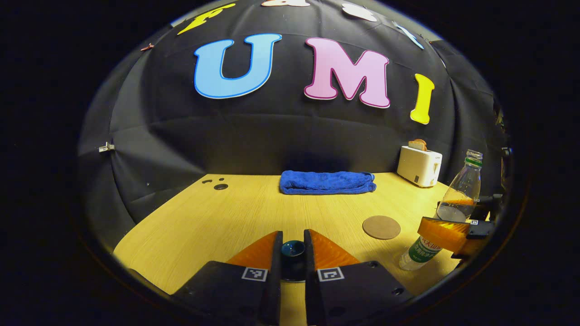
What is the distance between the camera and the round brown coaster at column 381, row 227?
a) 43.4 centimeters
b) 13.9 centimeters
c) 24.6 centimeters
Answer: c) 24.6 centimeters
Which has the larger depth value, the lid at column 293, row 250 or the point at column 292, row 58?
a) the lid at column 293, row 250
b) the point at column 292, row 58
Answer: b) the point at column 292, row 58
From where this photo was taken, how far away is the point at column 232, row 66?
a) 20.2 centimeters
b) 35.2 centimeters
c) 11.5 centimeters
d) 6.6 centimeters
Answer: b) 35.2 centimeters
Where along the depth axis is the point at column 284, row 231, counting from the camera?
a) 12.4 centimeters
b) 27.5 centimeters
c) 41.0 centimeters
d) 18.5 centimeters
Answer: b) 27.5 centimeters
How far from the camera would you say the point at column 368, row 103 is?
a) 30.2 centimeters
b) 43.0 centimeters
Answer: b) 43.0 centimeters
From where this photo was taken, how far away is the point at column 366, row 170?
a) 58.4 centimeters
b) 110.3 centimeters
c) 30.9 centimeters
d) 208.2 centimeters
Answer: a) 58.4 centimeters
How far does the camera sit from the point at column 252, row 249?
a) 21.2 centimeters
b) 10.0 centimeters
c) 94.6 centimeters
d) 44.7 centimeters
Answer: b) 10.0 centimeters
